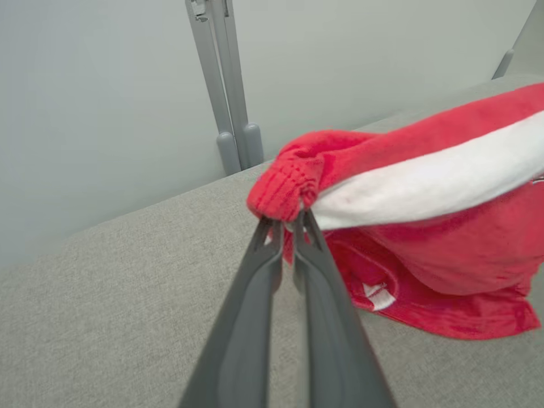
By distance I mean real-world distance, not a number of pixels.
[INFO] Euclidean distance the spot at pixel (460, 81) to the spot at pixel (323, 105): 525mm.
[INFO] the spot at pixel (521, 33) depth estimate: 820mm.
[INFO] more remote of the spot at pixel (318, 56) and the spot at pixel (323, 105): The spot at pixel (323, 105).
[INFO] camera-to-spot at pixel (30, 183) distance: 526mm.
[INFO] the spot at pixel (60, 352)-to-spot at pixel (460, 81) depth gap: 615mm.
